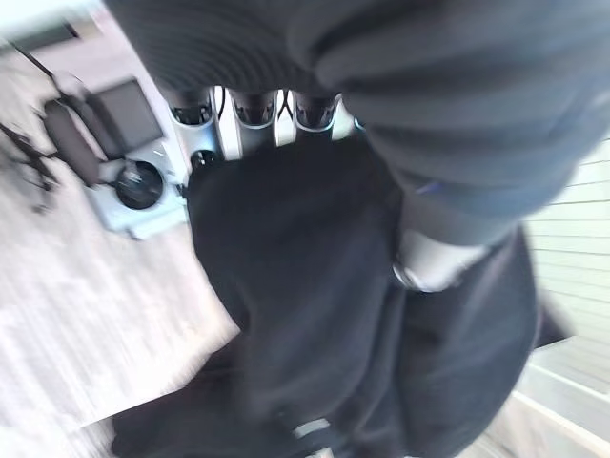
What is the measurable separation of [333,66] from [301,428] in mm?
275

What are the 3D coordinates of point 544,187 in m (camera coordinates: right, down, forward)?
(0.072, -0.018, 0.093)

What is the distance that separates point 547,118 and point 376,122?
4.1 centimetres

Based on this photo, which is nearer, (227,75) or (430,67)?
(430,67)

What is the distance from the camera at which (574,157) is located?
8.5 cm

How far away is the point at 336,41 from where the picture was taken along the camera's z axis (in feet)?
0.241

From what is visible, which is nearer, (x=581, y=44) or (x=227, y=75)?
(x=581, y=44)

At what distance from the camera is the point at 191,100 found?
0.141 m

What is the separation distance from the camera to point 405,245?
147 millimetres

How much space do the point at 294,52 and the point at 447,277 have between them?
121 mm

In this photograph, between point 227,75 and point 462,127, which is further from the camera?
point 227,75

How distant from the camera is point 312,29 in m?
0.073

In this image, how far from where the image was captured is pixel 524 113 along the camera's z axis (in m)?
0.070

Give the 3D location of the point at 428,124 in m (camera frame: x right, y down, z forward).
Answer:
(0.030, -0.031, 0.076)

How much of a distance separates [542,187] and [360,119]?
0.198 feet

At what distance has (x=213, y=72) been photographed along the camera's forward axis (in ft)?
0.342

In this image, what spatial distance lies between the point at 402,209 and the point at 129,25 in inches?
4.68

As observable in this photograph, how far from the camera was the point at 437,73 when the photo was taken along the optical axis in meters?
0.067

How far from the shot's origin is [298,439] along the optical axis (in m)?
0.256

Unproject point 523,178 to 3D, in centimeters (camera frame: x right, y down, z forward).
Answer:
(6.2, -2.0, 8.8)

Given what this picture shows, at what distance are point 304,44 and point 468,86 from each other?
0.042 m
